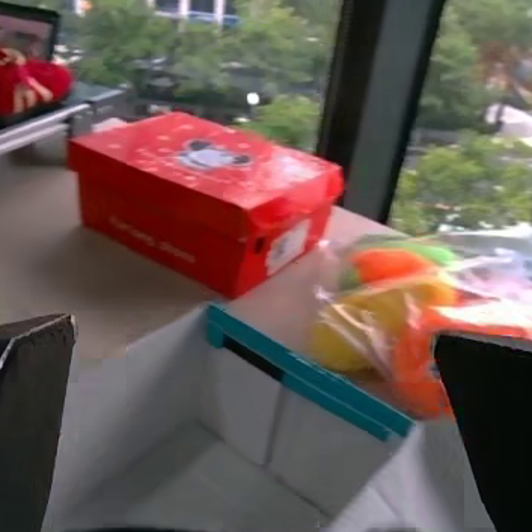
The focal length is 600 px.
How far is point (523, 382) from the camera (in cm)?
7.8
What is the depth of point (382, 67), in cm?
79.5
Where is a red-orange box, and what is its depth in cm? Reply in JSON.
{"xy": [201, 198], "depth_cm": 48.5}
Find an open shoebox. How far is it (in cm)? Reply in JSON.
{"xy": [238, 448], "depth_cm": 33.8}
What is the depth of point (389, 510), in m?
0.229
